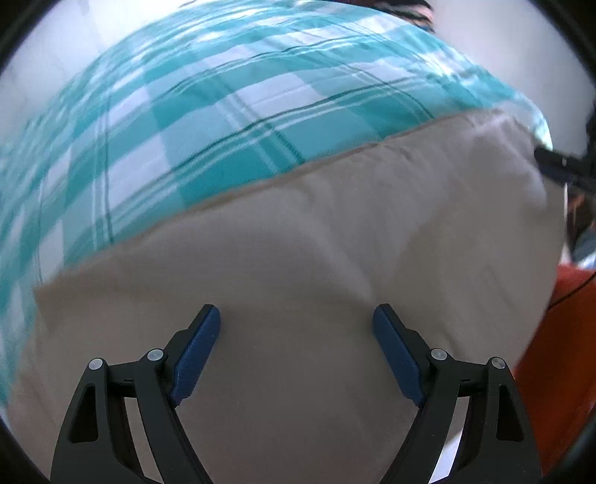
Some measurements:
- How much distance separates the camera from the surface at [285, 72]? Don't use digits.
- Twenty-three centimetres
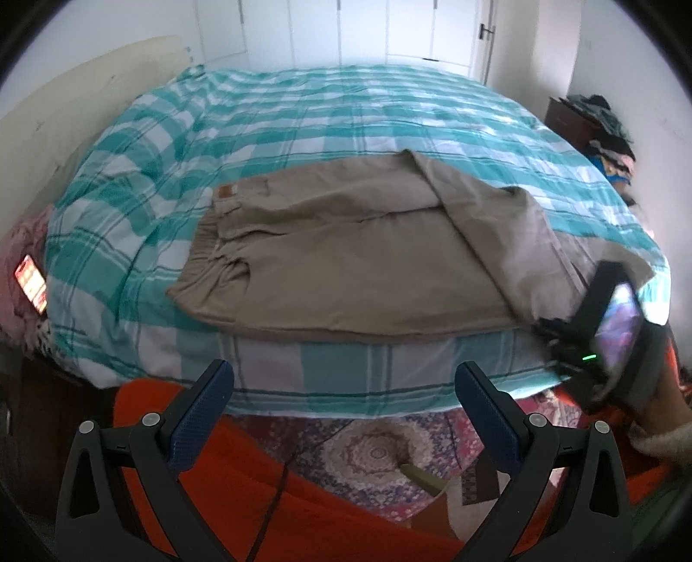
- How much distance separates the camera from the surface at [395, 508]? Don't use digits.
- Fifty centimetres
